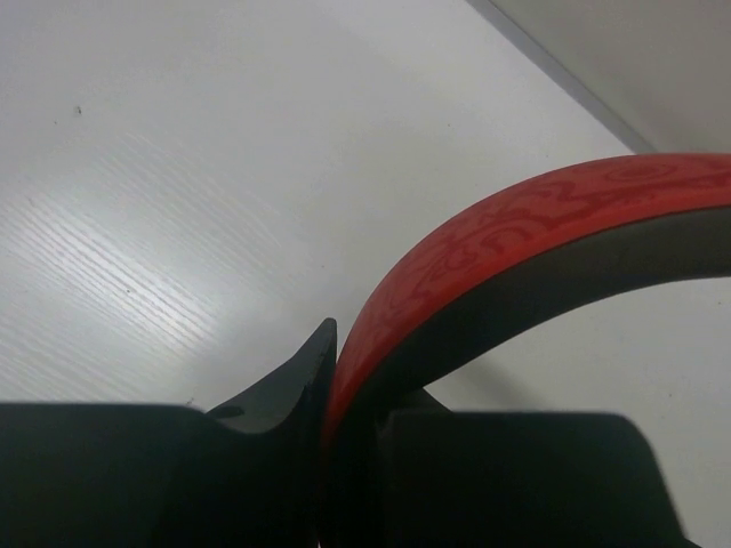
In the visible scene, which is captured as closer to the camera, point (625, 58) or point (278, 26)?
point (278, 26)

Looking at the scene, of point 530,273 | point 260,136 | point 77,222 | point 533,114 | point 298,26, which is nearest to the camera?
point 530,273

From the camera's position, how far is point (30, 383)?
25.0 centimetres

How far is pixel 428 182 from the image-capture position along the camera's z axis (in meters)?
0.351

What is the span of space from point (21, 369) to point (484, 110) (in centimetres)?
37.6

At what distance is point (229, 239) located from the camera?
0.973ft

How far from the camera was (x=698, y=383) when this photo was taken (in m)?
0.403

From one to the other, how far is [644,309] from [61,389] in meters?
0.449

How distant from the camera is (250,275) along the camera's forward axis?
29.7cm

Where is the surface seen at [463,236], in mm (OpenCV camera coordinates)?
(16, -7, 73)

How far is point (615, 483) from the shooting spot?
2.9 centimetres

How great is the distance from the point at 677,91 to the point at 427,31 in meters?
0.230

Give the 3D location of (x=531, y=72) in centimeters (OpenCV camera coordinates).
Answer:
(15.0, -18.6, 40.2)

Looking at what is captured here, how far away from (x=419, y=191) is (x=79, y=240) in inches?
9.17

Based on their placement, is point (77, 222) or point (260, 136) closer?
point (77, 222)

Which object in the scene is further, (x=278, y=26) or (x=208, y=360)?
(x=278, y=26)

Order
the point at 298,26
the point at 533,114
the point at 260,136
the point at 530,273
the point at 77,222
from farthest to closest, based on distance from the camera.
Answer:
the point at 533,114, the point at 298,26, the point at 260,136, the point at 77,222, the point at 530,273

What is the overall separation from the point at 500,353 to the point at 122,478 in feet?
1.115

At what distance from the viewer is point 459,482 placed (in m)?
0.030

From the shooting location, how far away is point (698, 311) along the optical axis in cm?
41.7

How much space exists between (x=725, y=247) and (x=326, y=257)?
26.6 cm

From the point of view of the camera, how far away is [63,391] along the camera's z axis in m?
0.254

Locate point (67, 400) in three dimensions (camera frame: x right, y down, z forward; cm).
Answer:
(-17.1, 7.0, 25.4)
